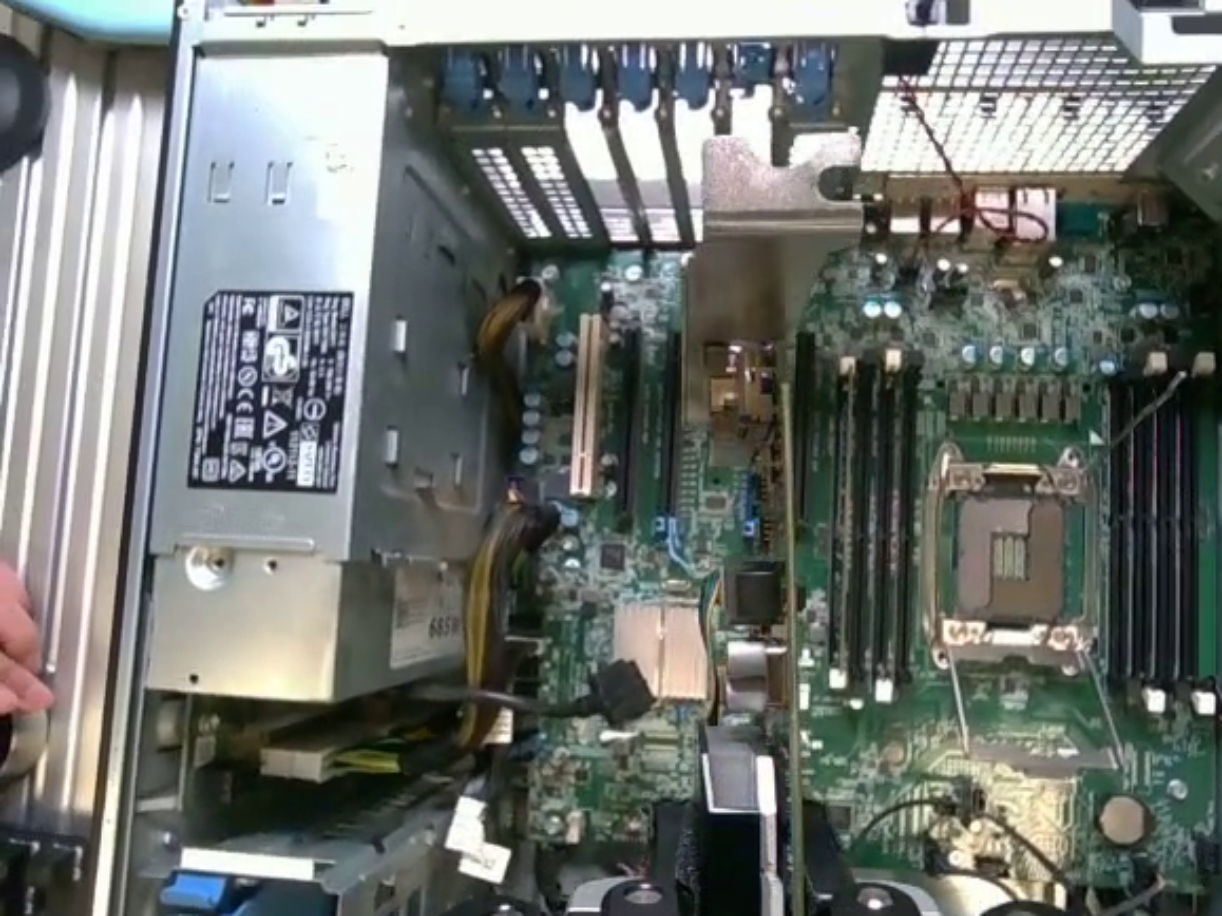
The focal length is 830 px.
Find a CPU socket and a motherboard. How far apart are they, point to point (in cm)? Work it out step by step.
CPU socket: at (1005, 526), depth ≈ 37.7 cm
Motherboard: at (997, 480), depth ≈ 38.0 cm
Offset in the image plane ≈ 2.1 cm
Depth offset = 38.0 - 37.7 = 0.3 cm
Distance = sqrt(offset in the image plane^2 + depth offset^2) = sqrt(2.1^2 + 0.3^2) = 2.1 cm
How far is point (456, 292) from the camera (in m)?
0.339
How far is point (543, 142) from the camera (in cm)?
31.0
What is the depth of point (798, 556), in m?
0.388
